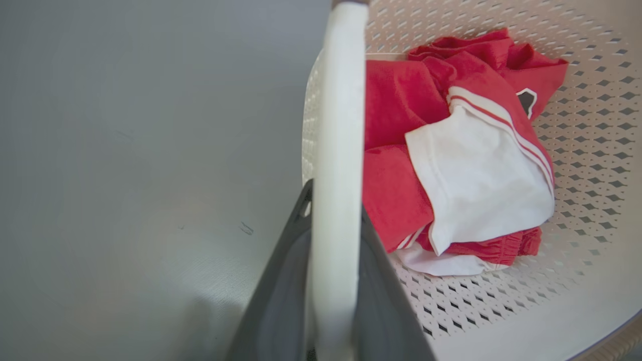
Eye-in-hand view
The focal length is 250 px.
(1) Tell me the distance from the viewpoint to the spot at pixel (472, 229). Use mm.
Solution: 168
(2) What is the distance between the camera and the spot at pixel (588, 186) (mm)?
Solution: 180
